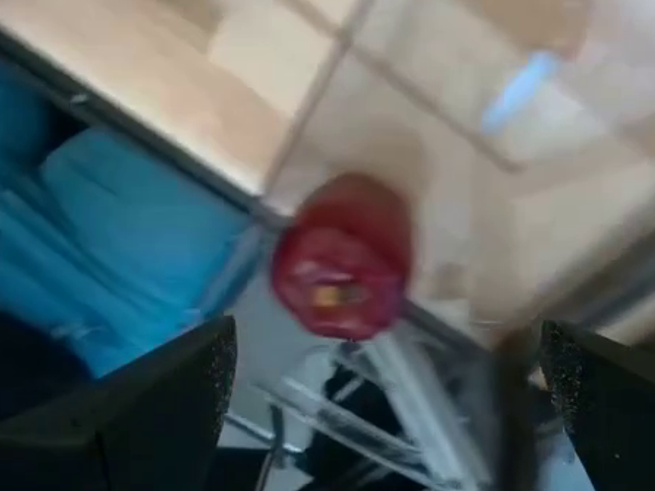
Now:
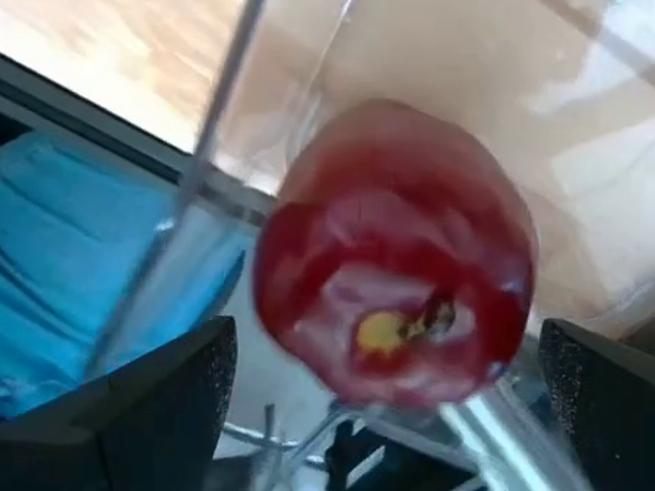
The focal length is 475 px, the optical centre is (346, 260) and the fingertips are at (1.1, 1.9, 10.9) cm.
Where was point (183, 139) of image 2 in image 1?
[250, 185]
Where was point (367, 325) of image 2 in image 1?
[322, 292]
